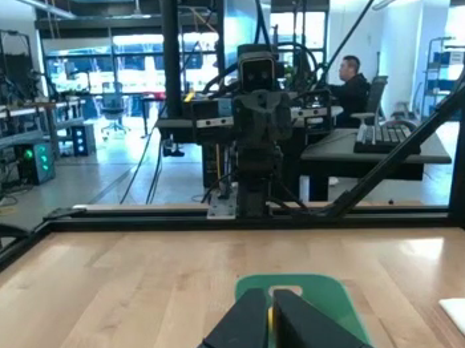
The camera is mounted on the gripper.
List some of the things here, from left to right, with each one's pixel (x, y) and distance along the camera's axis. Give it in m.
1. black computer tower: [36, 162]; 4.138 m
2. black office chair: [113, 109]; 4.582 m
3. black desk: [334, 156]; 1.054 m
4. black keyboard: [387, 138]; 1.070 m

